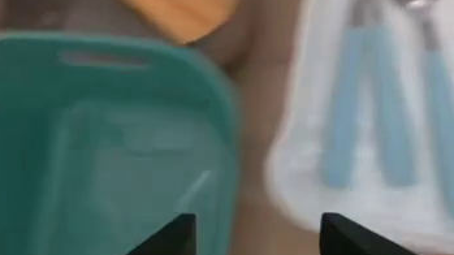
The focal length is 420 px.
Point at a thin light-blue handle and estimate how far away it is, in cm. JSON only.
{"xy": [340, 129], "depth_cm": 23.1}
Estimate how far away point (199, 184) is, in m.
0.246
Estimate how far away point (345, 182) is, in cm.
22.8
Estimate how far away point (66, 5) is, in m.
0.278
